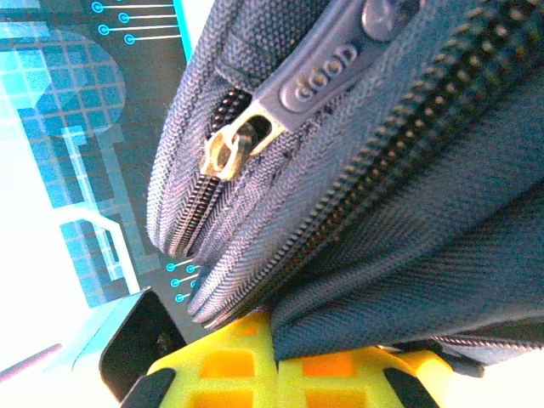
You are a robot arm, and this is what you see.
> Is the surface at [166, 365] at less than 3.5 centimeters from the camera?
No
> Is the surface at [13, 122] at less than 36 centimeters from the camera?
No
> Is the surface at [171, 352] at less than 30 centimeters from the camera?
Yes
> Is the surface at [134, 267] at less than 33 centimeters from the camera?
No
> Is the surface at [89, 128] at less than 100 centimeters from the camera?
Yes
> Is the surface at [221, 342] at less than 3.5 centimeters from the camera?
No
